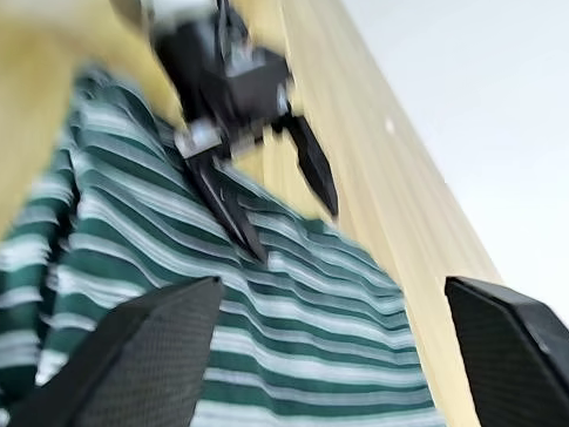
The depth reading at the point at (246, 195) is three hundred fifteen millimetres.
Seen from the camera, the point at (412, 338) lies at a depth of three hundred forty-four millimetres.
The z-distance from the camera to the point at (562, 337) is fifty-nine millimetres.
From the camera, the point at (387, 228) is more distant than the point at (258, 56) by two hundred twenty-four millimetres.
